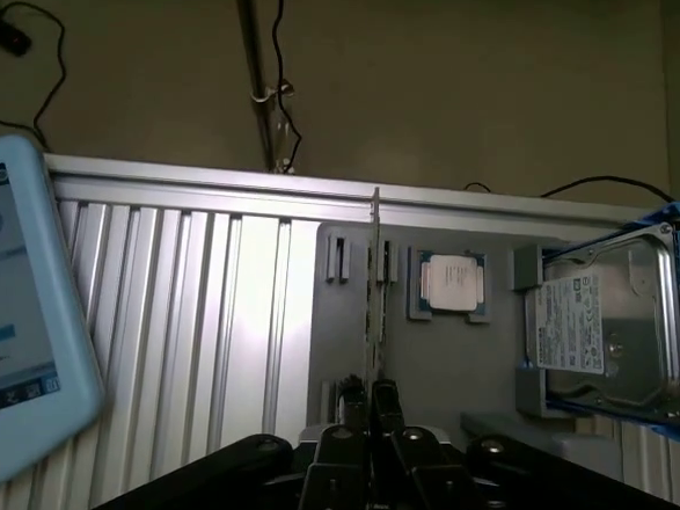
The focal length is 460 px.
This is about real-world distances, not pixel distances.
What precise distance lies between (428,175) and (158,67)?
81.3 cm

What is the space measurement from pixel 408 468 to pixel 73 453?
321 mm

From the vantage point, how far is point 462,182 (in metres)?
1.294

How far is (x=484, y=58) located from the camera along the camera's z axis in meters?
1.383

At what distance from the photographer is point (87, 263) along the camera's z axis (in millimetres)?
343

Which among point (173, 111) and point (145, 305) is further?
point (173, 111)

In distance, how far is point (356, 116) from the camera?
50.92 inches

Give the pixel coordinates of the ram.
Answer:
[373,294]

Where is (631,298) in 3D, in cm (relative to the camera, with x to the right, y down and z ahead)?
(15.8, 2.4, 24.8)

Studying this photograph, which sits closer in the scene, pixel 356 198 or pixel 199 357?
pixel 199 357

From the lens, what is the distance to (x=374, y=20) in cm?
136.9

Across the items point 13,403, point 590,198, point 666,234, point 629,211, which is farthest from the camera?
point 590,198

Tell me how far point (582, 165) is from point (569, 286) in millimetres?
1216

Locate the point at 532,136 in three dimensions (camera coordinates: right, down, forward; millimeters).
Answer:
(562, -347, 1347)

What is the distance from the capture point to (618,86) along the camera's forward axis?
1418 mm

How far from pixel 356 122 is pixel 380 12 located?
0.375 m

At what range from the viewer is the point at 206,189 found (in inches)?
14.58

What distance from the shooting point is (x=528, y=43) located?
141.4cm
